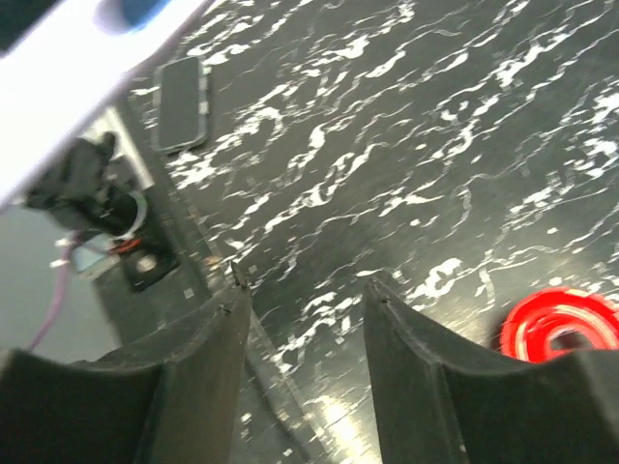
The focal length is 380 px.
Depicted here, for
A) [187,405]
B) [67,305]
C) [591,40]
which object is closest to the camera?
[187,405]

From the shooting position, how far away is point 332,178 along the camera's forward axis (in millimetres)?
434

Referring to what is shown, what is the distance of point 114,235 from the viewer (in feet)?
1.488

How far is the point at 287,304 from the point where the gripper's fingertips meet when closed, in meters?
0.254

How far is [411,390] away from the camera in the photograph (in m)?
0.090

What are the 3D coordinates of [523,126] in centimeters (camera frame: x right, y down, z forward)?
(22.6, -11.6, 39.7)

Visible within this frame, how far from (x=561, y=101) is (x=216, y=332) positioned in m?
0.444

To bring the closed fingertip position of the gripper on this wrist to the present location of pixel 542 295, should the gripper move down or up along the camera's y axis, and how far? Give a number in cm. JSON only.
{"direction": "down", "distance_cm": 2.8}

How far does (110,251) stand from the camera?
0.475 m

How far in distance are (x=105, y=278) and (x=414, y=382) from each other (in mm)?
471

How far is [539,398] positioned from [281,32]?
583 millimetres

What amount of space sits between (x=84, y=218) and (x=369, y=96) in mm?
351

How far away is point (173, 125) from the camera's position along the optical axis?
1.690 ft

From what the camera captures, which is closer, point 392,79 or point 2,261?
point 392,79

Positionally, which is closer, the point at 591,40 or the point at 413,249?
the point at 413,249

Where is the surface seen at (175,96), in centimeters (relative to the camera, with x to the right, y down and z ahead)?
(-19.0, -19.7, 53.2)

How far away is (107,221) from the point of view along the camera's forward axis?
42.7 cm

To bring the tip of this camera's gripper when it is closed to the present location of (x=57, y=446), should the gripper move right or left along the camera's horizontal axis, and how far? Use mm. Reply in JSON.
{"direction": "left", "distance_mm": 29}

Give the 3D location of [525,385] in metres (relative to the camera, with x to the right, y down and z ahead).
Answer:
(0.026, 0.018, 0.044)

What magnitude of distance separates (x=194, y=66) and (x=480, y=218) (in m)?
0.440

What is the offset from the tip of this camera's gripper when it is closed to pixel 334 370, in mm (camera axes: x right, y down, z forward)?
(25, 110, 214)

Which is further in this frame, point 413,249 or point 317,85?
point 317,85

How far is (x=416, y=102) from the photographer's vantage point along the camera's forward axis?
0.440 m

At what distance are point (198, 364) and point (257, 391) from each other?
0.315 meters

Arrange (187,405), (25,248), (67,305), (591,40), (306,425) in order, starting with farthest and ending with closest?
(25,248) → (67,305) → (591,40) → (306,425) → (187,405)

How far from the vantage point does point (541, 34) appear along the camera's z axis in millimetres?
429

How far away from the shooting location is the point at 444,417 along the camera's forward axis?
0.069 m
